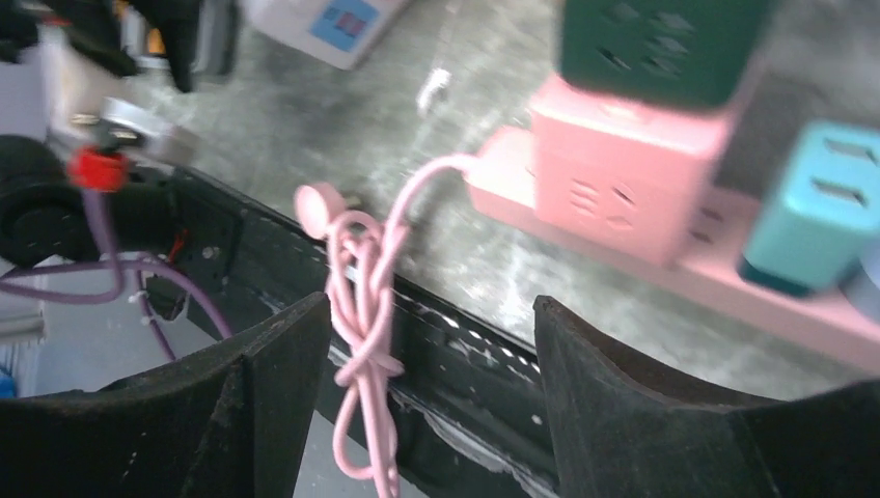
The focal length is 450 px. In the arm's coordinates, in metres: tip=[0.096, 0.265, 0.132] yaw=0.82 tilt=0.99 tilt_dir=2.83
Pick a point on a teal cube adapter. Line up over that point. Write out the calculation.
Teal cube adapter: pixel (820, 208)
Going straight down, the gripper lands at: (553, 278)
Error right in the image: about 0.106 m
Error up in the image: about 0.030 m
Image right, in the arm's axes = (cos(yaw), sin(yaw)) = (cos(0.82), sin(0.82)) = (0.682, 0.731)
Image up, in the arm's axes = (-sin(yaw), cos(yaw)) = (-0.731, 0.682)
Move = error right * image right + error up * image up = 0.106 * (0.682, 0.731) + 0.030 * (-0.731, 0.682) = (0.050, 0.098) m
Goal = tip + move = (0.096, 0.265) + (0.050, 0.098) = (0.146, 0.363) m
Length of the move = sqrt(0.050^2 + 0.098^2) = 0.110 m
Lined up to begin with (within 0.02 m)? 0.110 >= 0.02, so no
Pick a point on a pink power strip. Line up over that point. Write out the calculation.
Pink power strip: pixel (726, 285)
Going straight down, the gripper lands at: (553, 278)
Error right in the image: about 0.082 m
Error up in the image: about 0.004 m
Image right, in the arm's axes = (cos(yaw), sin(yaw)) = (cos(0.82), sin(0.82)) = (0.682, 0.731)
Image up, in the arm's axes = (-sin(yaw), cos(yaw)) = (-0.731, 0.682)
Move = error right * image right + error up * image up = 0.082 * (0.682, 0.731) + 0.004 * (-0.731, 0.682) = (0.053, 0.063) m
Goal = tip + move = (0.096, 0.265) + (0.053, 0.063) = (0.149, 0.328) m
Length of the move = sqrt(0.053^2 + 0.063^2) = 0.082 m
Lined up to begin with (within 0.02 m)? 0.082 >= 0.02, so no
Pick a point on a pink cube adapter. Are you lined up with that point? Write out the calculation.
Pink cube adapter: pixel (612, 176)
Going straight down, the gripper lands at: (553, 278)
Error right in the image: about 0.049 m
Error up in the image: about 0.043 m
Image right, in the arm's axes = (cos(yaw), sin(yaw)) = (cos(0.82), sin(0.82)) = (0.682, 0.731)
Image up, in the arm's axes = (-sin(yaw), cos(yaw)) = (-0.731, 0.682)
Move = error right * image right + error up * image up = 0.049 * (0.682, 0.731) + 0.043 * (-0.731, 0.682) = (0.002, 0.065) m
Goal = tip + move = (0.096, 0.265) + (0.002, 0.065) = (0.098, 0.330) m
Length of the move = sqrt(0.002^2 + 0.065^2) = 0.065 m
Lined up (within 0.02 m)? 0.065 >= 0.02, so no
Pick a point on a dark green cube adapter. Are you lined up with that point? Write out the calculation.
Dark green cube adapter: pixel (664, 47)
Going straight down, the gripper lands at: (553, 278)
Error right in the image: about 0.068 m
Error up in the image: about 0.074 m
Image right, in the arm's axes = (cos(yaw), sin(yaw)) = (cos(0.82), sin(0.82)) = (0.682, 0.731)
Image up, in the arm's axes = (-sin(yaw), cos(yaw)) = (-0.731, 0.682)
Move = error right * image right + error up * image up = 0.068 * (0.682, 0.731) + 0.074 * (-0.731, 0.682) = (-0.008, 0.100) m
Goal = tip + move = (0.096, 0.265) + (-0.008, 0.100) = (0.088, 0.365) m
Length of the move = sqrt((-0.008)^2 + 0.100^2) = 0.100 m
Lined up (within 0.02 m)? 0.100 >= 0.02, so no
